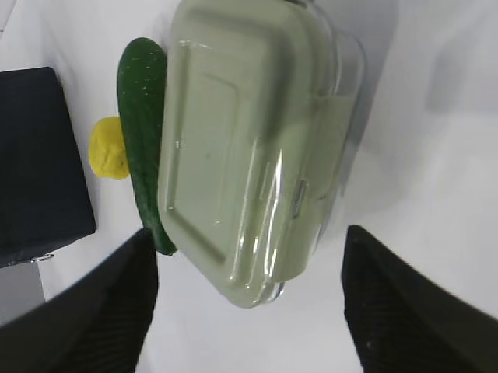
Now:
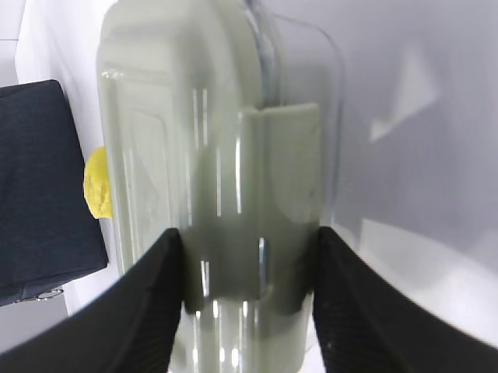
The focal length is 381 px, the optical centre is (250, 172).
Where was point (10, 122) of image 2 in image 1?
[11, 102]
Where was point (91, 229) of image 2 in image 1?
[82, 199]
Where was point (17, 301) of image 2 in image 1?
[12, 263]
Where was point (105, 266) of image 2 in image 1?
[93, 232]
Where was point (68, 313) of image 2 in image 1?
[44, 293]
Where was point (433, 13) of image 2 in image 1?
[335, 22]
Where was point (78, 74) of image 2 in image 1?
[75, 62]
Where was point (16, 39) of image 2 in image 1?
[1, 30]
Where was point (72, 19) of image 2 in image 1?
[73, 14]
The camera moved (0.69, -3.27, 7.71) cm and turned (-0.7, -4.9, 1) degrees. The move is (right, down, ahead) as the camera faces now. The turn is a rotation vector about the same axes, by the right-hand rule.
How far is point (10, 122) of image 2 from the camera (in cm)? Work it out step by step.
Match in image 1: (11, 102)
Lens distortion: small
With the camera's turn undone = (11, 102) rotated by (0.7, 4.9, -1) degrees = (53, 104)
Parallax in x = 53 - 10 = 43 px
Pixels from centre = 53 - 250 = -197 px
Depth = (focal length · move right - pixels from centre · move ahead) / parallax = (381 · 0.69 - (-197) · 7.71) / 43 = (262.89 - (-1518.87)) / 43 = 1781.76 / 43 = 41.4 cm
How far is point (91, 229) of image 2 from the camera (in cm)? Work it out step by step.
Match in image 1: (82, 199)
Lens distortion: small
With the camera's turn undone = (82, 199) rotated by (0.7, 4.9, -1) degrees = (120, 196)
Parallax in y = 196 - 229 = -33 px
Pixels from centre = 196 - 172 = 24 px
Depth = (focal length · move down - pixels from centre · move ahead) / parallax = (381 · (-3.27) - 24 · 7.71) / (-33) = (-1245.87 - 185.04) / (-33) = -1430.91 / (-33) = 43.4 cm
